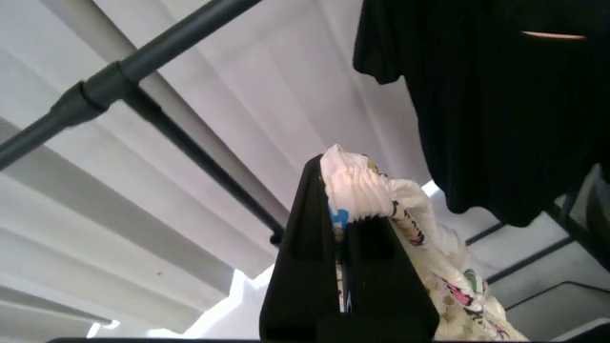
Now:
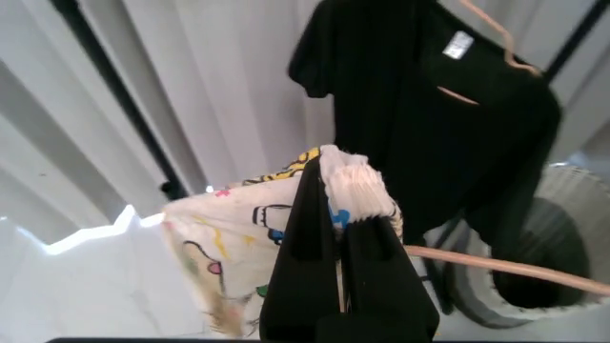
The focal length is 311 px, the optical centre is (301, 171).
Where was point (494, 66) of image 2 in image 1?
out of view
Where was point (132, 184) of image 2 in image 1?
[233, 246]
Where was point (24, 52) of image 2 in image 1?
[117, 168]
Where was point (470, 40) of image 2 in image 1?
out of view
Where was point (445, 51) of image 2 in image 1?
out of view
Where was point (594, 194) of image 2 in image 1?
out of view
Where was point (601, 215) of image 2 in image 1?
out of view
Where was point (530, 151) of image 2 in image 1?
out of view
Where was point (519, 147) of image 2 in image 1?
out of view
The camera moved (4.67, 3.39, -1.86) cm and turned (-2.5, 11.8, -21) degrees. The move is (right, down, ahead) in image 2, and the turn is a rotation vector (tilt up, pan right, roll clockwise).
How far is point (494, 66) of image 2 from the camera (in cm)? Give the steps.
Match in image 1: out of view, so can't triangulate
Depth by eye ≈ 39.9 cm
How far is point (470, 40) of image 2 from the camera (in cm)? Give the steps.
Match in image 1: out of view, so can't triangulate
Depth by eye ≈ 40.4 cm
